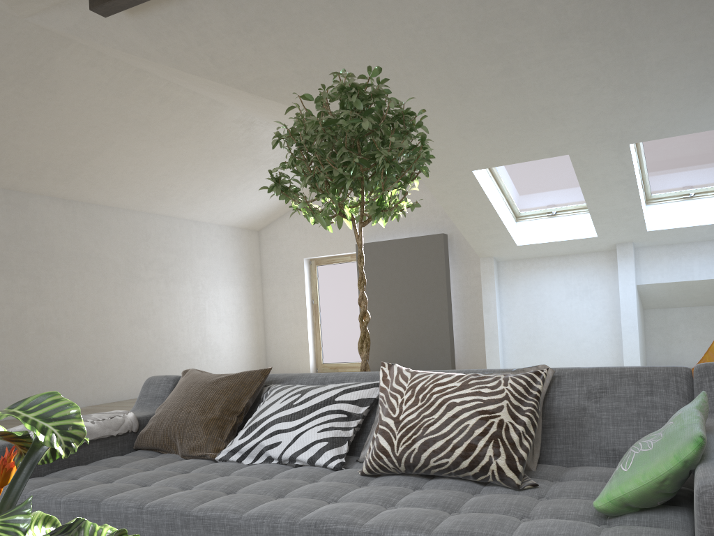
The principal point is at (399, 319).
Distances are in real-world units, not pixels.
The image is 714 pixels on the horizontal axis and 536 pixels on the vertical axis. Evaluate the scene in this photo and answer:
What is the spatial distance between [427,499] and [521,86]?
476cm

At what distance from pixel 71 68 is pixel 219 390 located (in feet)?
17.3

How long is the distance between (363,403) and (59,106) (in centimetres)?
610

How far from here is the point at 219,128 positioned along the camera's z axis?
26.5 ft

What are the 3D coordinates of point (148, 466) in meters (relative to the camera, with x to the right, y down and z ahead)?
(-0.91, 0.53, 2.23)

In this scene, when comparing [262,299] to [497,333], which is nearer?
[497,333]

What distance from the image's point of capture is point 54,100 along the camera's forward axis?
6418 mm

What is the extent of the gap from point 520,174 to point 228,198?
496 centimetres

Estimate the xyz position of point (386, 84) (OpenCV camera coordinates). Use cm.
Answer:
(-12, -215, 565)

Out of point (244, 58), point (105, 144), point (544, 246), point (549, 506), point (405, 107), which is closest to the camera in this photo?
point (549, 506)

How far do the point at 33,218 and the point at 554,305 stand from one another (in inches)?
271

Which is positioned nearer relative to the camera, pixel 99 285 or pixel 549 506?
pixel 549 506

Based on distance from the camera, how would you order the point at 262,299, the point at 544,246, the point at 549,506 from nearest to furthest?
the point at 549,506 → the point at 544,246 → the point at 262,299

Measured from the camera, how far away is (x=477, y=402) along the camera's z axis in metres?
1.76

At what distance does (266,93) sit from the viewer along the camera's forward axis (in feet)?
19.5

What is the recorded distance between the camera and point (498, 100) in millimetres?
5699

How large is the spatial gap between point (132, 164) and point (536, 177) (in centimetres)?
518

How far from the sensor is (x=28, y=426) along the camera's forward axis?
0.69m

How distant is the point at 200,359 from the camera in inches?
403

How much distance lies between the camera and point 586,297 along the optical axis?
836cm

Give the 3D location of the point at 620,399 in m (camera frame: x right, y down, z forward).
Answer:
(0.68, 0.25, 1.92)

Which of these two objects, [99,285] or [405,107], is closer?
[405,107]

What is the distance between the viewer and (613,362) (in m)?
8.23
